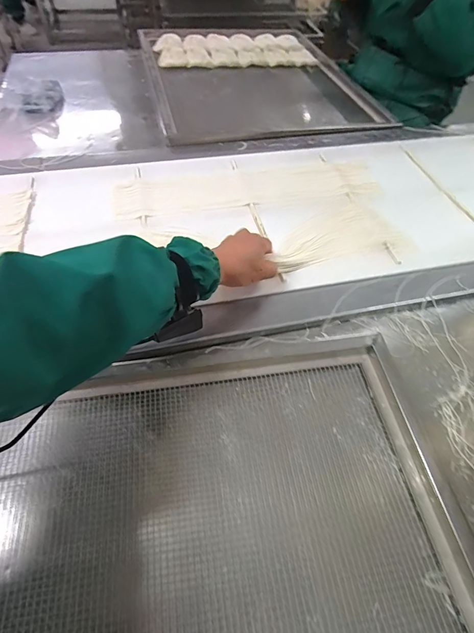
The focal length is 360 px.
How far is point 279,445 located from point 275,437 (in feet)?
0.033

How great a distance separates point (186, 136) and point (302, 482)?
30.44 inches

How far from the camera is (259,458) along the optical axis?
1.392ft

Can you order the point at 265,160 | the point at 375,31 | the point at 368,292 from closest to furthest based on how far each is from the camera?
1. the point at 368,292
2. the point at 265,160
3. the point at 375,31

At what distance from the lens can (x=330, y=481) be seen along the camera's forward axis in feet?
1.346

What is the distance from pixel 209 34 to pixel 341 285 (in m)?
1.239

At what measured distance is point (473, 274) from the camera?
0.590 meters

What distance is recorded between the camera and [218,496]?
0.398 metres

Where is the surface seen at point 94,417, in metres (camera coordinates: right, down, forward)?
(-0.179, 0.127, 0.446)

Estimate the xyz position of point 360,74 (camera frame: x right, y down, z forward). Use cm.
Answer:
(40.0, -78.2, 115.4)

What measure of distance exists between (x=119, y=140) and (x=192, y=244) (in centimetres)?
66.7

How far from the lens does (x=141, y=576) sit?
34.9 cm

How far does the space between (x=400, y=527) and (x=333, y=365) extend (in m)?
0.198

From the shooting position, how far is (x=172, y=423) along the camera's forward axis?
44.4 cm

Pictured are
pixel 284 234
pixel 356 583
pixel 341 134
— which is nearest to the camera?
pixel 356 583

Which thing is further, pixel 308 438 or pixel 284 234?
pixel 284 234

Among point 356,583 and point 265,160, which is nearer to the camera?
point 356,583

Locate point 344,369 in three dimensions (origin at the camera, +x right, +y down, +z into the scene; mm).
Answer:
(148, 74, 491)

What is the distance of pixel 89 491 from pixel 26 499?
66mm

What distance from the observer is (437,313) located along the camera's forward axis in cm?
56.1

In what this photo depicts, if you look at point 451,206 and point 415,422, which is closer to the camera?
point 415,422

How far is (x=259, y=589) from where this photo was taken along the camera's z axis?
0.346 metres

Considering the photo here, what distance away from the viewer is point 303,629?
0.331 meters
